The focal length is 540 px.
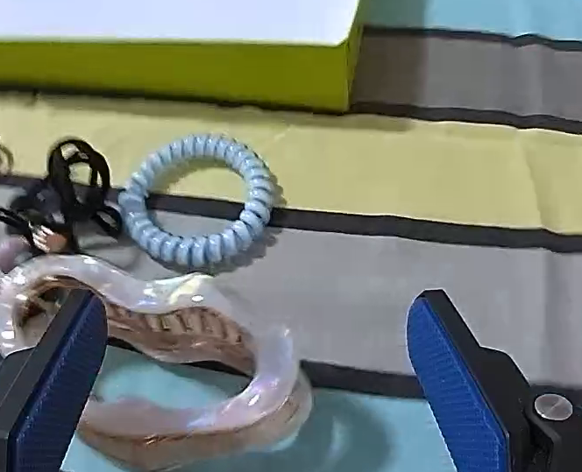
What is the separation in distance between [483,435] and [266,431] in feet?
0.201

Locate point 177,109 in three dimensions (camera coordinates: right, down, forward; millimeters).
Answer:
(-46, -51, 212)

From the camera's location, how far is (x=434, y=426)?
141 millimetres

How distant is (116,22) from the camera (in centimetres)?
24.7

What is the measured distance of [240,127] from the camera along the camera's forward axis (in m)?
0.204

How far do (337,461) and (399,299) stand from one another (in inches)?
2.05

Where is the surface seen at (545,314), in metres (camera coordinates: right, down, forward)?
(0.078, 0.026, 0.153)

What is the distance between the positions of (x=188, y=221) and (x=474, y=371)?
12.0 cm

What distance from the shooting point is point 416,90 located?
0.672ft

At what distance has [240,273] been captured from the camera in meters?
0.172

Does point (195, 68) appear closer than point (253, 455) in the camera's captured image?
No

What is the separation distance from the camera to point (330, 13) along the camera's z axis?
23.4 centimetres

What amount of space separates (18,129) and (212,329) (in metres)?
0.150

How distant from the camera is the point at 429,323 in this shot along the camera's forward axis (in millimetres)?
109

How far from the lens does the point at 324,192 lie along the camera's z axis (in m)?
0.185

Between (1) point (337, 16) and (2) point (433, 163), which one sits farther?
(1) point (337, 16)

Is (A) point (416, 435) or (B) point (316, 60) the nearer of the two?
(A) point (416, 435)

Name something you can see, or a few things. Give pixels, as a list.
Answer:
- pale blue spiral hair tie (201, 201)
